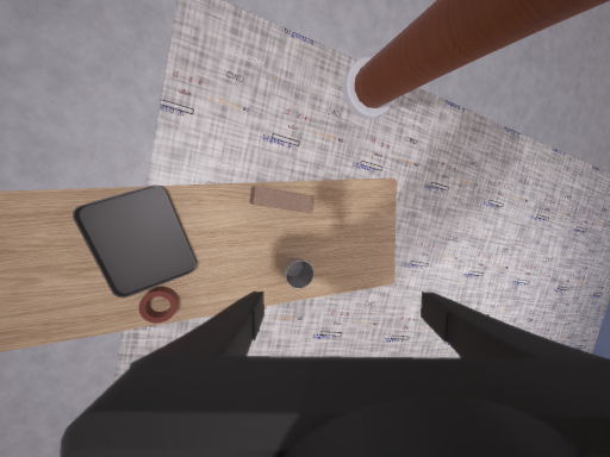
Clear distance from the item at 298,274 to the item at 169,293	16.1 cm
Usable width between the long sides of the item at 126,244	11.0 cm
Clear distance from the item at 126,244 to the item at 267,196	10.3 cm
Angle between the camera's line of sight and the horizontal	71°
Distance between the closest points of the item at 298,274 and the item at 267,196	7.4 cm
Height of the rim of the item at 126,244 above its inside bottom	1.2 cm
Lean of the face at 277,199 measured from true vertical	90°
